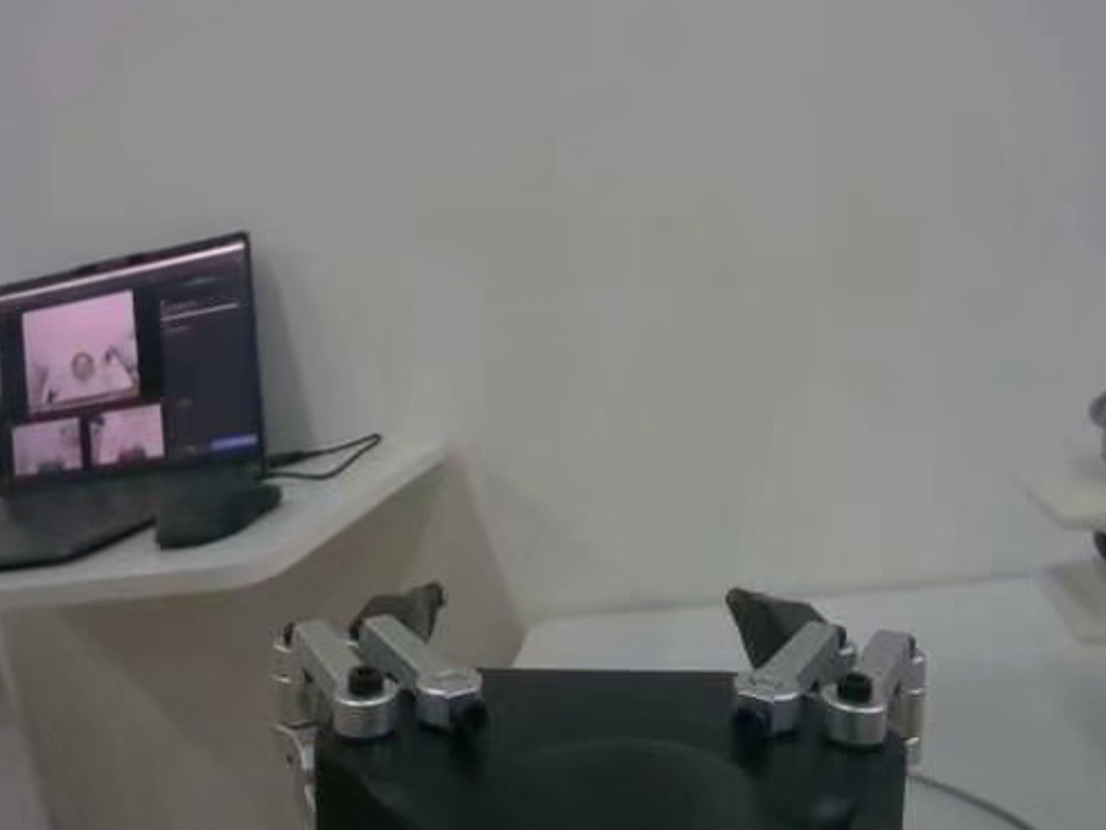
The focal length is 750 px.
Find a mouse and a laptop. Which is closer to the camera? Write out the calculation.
Mouse: at (208, 508), depth ~ 53.9 cm
Laptop: at (123, 334), depth ~ 81.9 cm
Comparison: 53.9 < 81.9
Closer: mouse
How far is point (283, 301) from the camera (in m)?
0.825
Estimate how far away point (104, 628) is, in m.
0.949
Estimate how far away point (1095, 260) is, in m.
0.645
